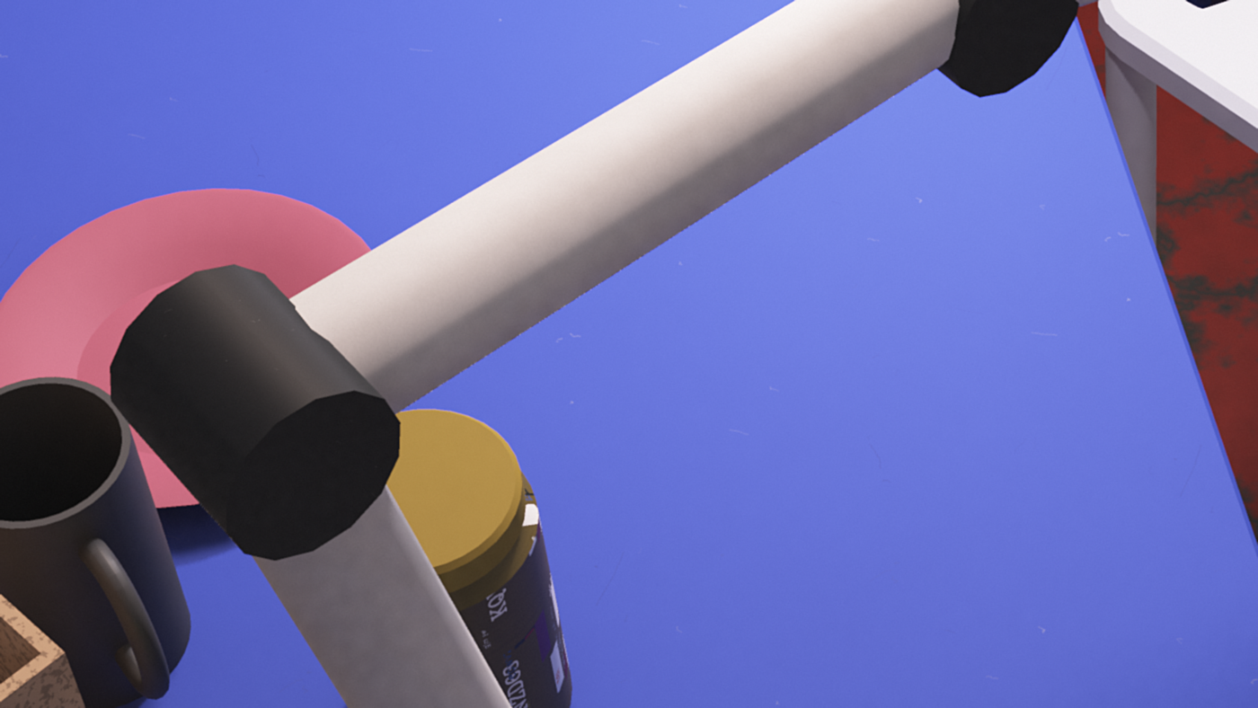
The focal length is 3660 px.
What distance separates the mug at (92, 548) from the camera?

The mug at (92, 548) has a depth from the camera of 1.3 metres.

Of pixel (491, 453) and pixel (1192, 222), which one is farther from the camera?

Between pixel (1192, 222) and pixel (491, 453), the greater distance from the camera belongs to pixel (1192, 222).

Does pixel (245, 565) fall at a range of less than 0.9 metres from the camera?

no

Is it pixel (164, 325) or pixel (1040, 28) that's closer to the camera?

Between pixel (1040, 28) and pixel (164, 325), the nearer to the camera turns out to be pixel (164, 325).

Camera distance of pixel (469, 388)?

The distance from the camera to pixel (469, 388) comes out to 1.4 metres.

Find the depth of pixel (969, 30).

From the viewpoint of this photo, pixel (969, 30) is 1.1 metres away.

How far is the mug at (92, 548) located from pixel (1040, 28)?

The mug at (92, 548) and pixel (1040, 28) sit about 0.4 metres from each other.

